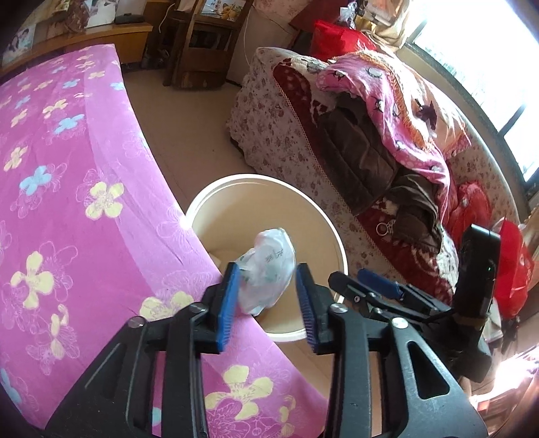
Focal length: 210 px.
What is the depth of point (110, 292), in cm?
10.4
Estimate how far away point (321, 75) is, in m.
0.446
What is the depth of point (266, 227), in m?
0.439
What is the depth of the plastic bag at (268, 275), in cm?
12.4
